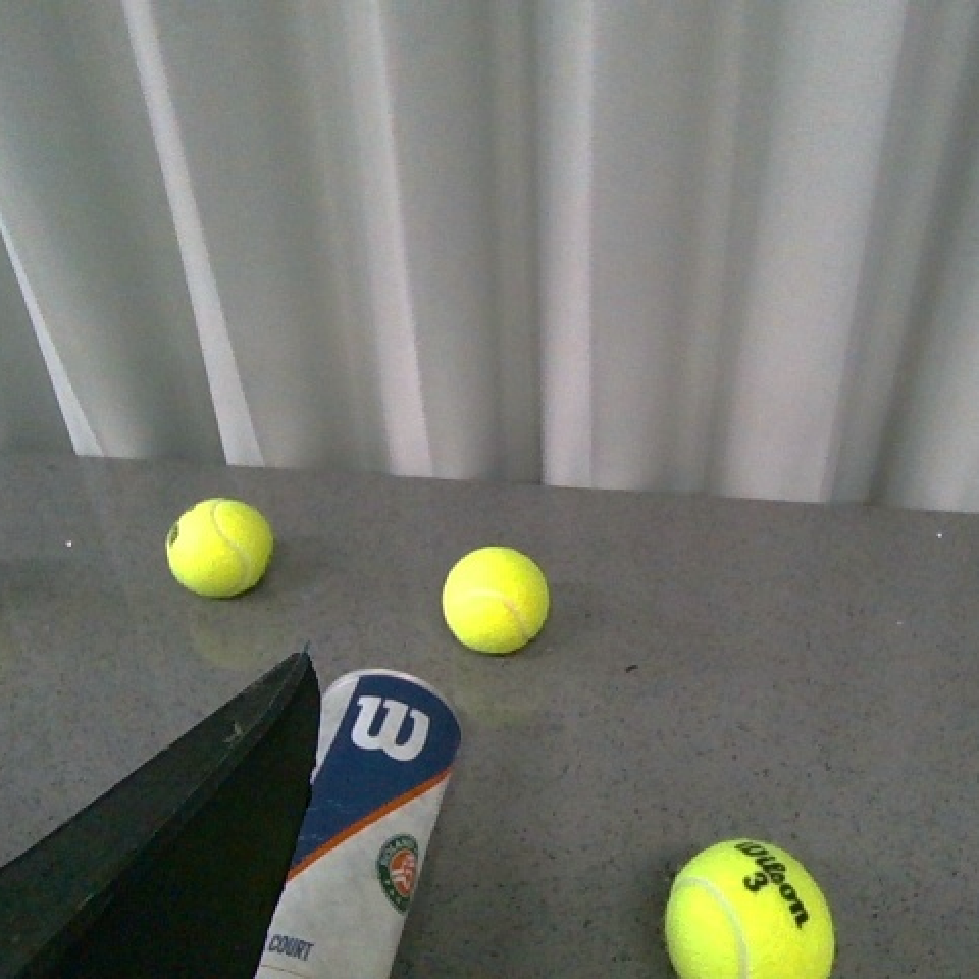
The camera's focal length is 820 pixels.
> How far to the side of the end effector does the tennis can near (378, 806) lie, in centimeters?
9.5 cm left
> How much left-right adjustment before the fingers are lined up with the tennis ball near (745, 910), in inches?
2.2 in right
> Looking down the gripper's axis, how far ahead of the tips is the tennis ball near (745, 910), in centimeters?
11.5 cm
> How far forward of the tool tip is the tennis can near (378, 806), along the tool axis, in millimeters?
160 mm
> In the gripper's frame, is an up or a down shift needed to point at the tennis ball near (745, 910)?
down
